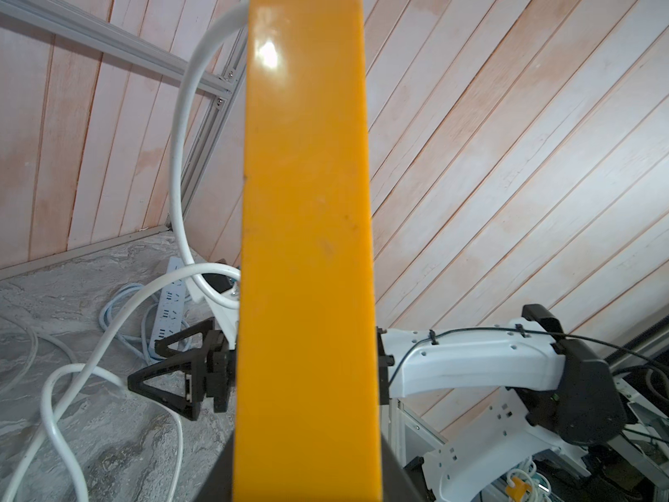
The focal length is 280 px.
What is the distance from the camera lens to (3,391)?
29.5cm

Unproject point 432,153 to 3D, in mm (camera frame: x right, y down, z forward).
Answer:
(205, -195, 635)

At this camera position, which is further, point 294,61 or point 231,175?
point 231,175

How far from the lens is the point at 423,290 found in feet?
2.341

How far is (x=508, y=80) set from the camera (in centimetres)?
58.2

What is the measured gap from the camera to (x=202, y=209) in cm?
73.3

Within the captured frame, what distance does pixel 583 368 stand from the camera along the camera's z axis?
0.315 metres

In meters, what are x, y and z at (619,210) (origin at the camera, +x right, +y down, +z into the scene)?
(0.542, -0.072, 0.607)

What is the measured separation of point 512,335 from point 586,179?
1.411 feet

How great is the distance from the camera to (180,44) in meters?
0.491

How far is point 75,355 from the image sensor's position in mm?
375

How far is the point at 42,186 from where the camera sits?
0.400 meters

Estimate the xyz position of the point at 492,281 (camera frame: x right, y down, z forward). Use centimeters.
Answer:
(35.3, 6.6, 68.1)

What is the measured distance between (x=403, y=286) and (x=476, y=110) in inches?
15.05

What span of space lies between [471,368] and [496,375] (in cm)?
3.0

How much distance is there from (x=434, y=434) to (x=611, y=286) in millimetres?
511

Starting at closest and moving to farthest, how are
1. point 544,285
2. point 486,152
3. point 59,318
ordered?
point 59,318 < point 486,152 < point 544,285

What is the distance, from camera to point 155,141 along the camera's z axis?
559 millimetres

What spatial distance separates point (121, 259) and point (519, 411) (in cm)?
73.2

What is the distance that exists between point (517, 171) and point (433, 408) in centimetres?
57.9

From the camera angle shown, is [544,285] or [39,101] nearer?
[39,101]

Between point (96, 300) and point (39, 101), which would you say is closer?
point (39, 101)

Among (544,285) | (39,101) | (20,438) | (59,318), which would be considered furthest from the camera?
(544,285)
